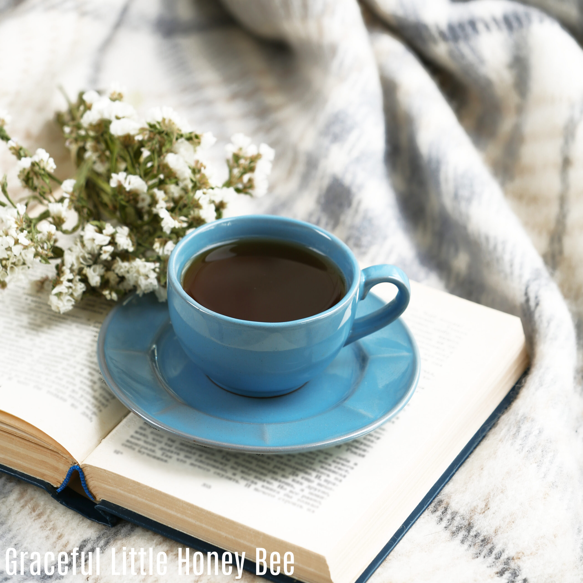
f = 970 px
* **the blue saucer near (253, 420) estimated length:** 6 inches.
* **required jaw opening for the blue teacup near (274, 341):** 4 inches.
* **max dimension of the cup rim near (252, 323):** 3 inches.
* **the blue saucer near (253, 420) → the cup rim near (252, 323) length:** 2 inches.
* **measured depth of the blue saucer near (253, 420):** 17 inches.
